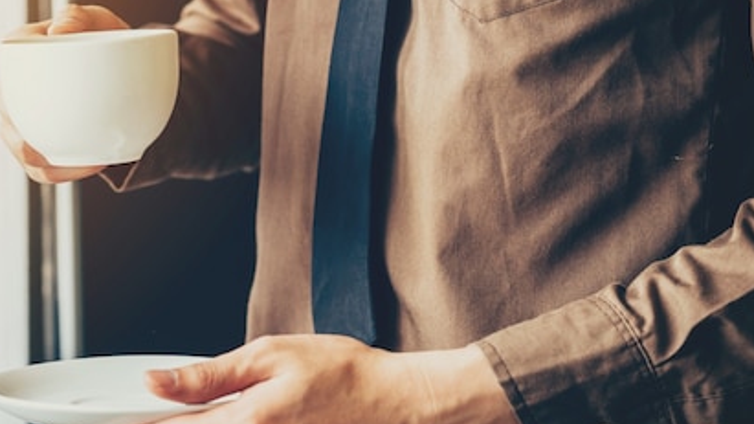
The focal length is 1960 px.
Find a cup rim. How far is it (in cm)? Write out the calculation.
Position in the image: (87, 35)
Endpoints: (2, 41), (175, 32)
Size in pixels = sqrt((175 - 2)**2 + (41 - 32)**2) = 173 px
Real size ~ 9.8 cm
Depth = focal length * real size / size in pixels = 1960 * 9.8 / 173 = 111.0 cm
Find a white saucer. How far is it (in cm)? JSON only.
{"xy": [87, 393], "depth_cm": 108.5}
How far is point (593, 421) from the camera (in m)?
1.044
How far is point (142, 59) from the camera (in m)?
1.087
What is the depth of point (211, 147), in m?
1.364
